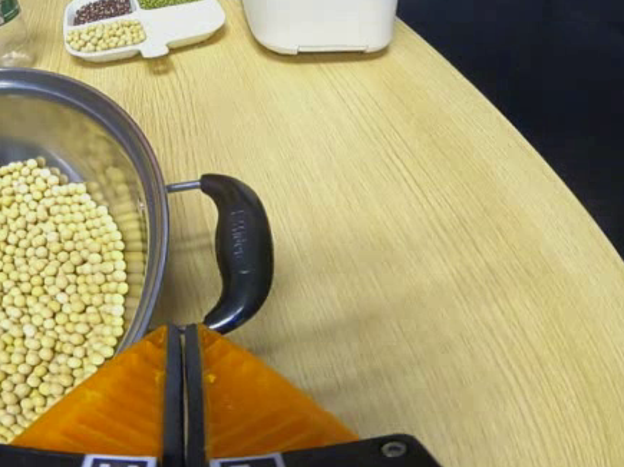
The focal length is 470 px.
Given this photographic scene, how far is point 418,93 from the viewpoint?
34.8 cm

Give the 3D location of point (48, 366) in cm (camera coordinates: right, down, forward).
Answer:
(-11.5, 7.8, 18.4)

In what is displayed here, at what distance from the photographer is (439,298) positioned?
0.240 meters

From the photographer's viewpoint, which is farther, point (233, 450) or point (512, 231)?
point (512, 231)

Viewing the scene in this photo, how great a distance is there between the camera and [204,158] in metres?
0.288

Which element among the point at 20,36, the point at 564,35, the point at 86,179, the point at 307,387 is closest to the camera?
the point at 307,387

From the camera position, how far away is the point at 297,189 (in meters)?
0.279

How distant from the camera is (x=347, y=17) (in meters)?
0.332

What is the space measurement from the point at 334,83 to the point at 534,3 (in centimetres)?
54.0

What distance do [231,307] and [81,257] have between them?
0.110m

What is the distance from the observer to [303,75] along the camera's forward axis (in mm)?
352

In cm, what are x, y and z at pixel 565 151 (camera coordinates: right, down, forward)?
(47.6, -13.1, 74.0)

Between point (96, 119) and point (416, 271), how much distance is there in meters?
0.195

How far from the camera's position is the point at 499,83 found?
2.581 ft

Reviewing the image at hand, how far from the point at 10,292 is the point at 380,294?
0.629 feet

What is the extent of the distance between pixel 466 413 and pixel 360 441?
144 mm

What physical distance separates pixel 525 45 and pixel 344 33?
528 mm

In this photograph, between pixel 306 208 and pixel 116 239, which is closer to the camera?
pixel 116 239

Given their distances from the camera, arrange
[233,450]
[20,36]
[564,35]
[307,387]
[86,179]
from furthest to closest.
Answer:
1. [564,35]
2. [20,36]
3. [86,179]
4. [307,387]
5. [233,450]

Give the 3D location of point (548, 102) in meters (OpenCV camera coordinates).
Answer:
(0.441, -0.225, 0.719)

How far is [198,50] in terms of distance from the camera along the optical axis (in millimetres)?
367

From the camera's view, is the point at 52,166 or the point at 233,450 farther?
the point at 52,166

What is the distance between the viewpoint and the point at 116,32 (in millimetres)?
342
